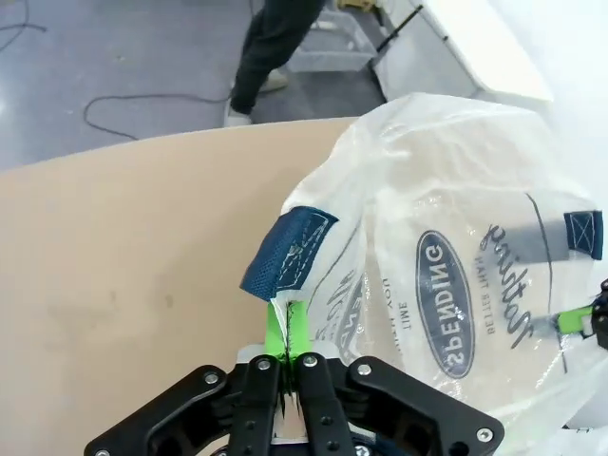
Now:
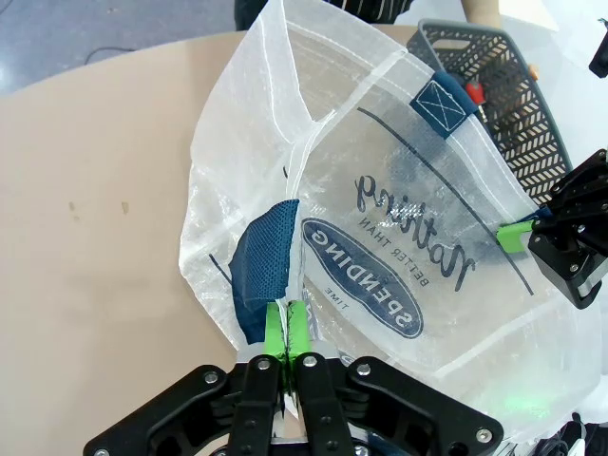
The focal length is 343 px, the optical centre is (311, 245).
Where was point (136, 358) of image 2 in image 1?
hidden
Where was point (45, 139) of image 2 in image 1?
[77, 218]
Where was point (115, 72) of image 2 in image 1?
[151, 154]
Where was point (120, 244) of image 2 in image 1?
[161, 338]
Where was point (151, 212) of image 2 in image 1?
[193, 307]
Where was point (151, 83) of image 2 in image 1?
[189, 171]
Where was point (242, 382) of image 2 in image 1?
on the gripper
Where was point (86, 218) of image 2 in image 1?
[125, 309]
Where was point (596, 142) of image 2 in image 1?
hidden
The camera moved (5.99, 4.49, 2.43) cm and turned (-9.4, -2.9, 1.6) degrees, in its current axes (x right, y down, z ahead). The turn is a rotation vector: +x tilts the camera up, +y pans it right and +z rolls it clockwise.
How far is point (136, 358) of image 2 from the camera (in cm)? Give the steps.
Same point in image 1: hidden, so can't triangulate
Depth ≈ 29.9 cm
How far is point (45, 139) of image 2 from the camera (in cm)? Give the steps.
Same point in image 1: (77, 218)
Lens distortion: too large to triangulate
Depth ≈ 28.9 cm
